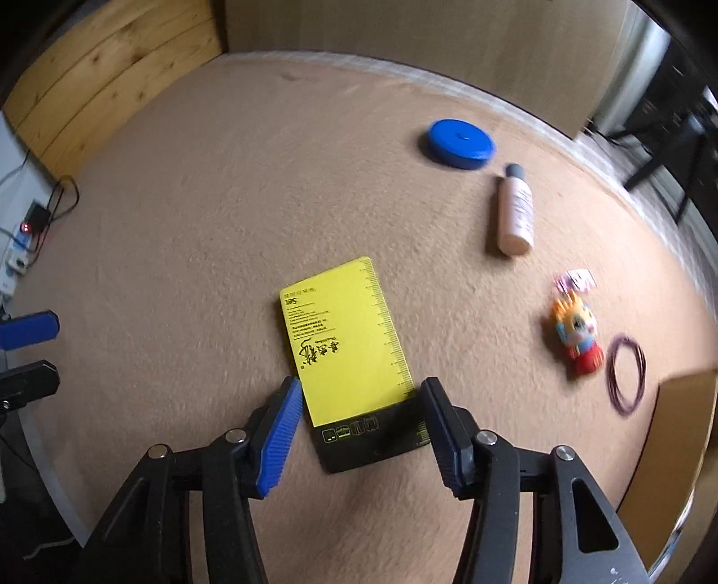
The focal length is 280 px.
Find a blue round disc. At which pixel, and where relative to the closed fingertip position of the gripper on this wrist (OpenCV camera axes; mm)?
(460, 143), offset (69, -154, 29)

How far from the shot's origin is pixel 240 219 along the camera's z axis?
15.7cm

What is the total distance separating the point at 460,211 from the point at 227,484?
173 mm

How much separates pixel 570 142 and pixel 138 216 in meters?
0.425

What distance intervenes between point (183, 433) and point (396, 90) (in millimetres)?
318

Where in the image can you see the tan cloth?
(202,225)

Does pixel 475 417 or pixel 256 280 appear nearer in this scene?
pixel 475 417

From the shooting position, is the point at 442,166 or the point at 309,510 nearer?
the point at 309,510

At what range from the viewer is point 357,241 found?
149 mm

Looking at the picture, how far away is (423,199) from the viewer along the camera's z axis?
0.157m

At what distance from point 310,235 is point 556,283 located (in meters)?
0.151

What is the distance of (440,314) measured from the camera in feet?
0.444

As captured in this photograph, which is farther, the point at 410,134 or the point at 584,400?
the point at 410,134

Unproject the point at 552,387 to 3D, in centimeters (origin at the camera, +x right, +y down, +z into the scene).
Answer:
(10.5, 4.1, 12.1)

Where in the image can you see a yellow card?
(350, 337)

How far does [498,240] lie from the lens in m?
0.140

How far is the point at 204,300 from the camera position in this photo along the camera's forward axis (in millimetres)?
141

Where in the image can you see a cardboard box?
(673, 449)

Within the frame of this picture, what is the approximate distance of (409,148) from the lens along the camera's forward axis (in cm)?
17.2

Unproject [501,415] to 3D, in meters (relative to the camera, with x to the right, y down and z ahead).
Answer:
(0.070, 0.051, 0.119)

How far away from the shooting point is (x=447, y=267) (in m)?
0.143

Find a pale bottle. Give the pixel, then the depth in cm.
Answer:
[515, 211], 13.3 cm
